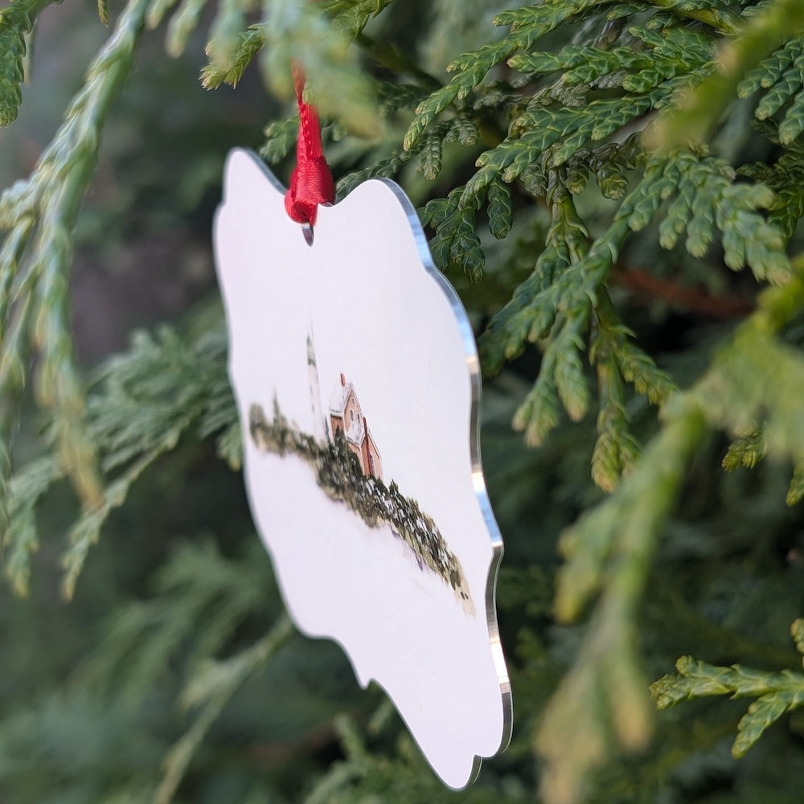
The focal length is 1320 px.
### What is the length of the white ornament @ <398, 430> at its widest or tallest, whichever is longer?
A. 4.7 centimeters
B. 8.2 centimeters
B.

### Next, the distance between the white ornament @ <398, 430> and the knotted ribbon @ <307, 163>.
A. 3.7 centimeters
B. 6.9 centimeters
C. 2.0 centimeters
A.

